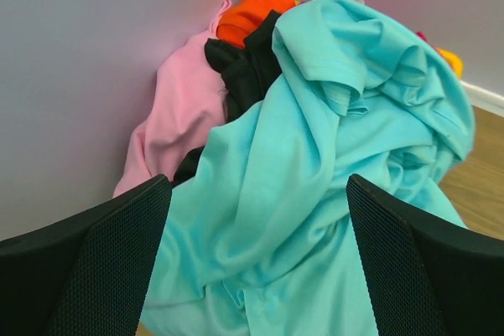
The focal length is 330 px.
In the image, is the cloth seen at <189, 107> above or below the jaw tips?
above
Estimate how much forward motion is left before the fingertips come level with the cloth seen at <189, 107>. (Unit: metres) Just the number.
0.125
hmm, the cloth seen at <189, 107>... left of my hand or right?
left
